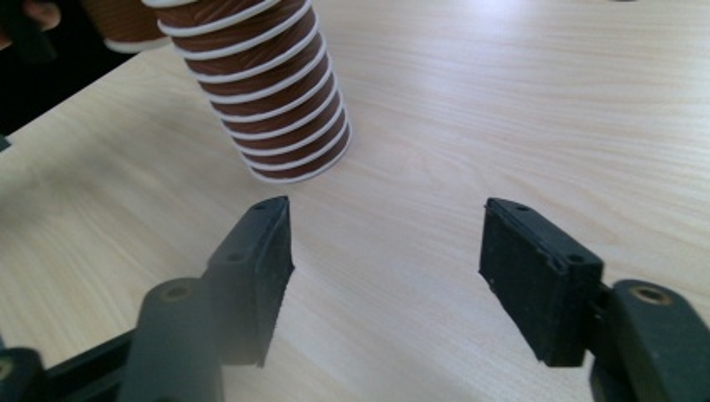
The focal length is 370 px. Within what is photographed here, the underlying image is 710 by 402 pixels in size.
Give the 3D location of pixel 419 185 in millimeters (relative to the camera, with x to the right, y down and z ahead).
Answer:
(42, -10, 237)

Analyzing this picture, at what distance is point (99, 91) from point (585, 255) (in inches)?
22.15

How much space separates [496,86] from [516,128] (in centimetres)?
5.2

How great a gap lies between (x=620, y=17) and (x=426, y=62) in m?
0.162

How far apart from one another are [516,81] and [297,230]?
20.3 centimetres

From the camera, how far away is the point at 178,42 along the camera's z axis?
0.201m

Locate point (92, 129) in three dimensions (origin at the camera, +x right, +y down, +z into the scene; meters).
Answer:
(-0.289, -0.078, 0.399)

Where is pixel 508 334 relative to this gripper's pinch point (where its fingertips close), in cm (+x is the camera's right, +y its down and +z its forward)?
(6.2, 5.5, 5.4)

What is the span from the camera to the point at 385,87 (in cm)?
31.7

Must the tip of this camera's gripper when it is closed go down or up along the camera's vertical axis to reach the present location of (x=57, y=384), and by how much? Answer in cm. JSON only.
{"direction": "down", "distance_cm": 2.3}

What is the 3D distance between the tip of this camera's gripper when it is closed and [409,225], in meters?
0.109

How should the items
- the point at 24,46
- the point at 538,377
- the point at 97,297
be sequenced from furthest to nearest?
the point at 24,46
the point at 97,297
the point at 538,377

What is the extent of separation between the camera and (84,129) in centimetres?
40.4

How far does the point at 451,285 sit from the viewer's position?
189mm

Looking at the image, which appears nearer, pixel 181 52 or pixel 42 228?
pixel 181 52

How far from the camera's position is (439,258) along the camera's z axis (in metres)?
0.200

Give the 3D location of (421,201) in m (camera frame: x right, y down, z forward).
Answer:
(0.042, 0.001, 0.228)

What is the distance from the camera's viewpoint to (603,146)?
0.221 m

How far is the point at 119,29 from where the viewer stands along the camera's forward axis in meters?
0.267

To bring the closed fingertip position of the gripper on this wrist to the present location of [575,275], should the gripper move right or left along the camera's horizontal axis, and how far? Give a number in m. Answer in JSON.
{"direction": "right", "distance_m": 0.034}

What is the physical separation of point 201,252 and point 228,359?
18.5cm

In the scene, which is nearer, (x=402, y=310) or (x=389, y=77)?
(x=402, y=310)

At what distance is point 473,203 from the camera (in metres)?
0.218

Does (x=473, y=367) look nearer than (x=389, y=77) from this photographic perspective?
Yes

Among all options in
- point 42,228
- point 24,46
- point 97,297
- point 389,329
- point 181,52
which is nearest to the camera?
point 389,329

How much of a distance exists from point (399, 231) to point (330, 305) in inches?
2.31

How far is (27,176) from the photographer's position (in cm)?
36.8
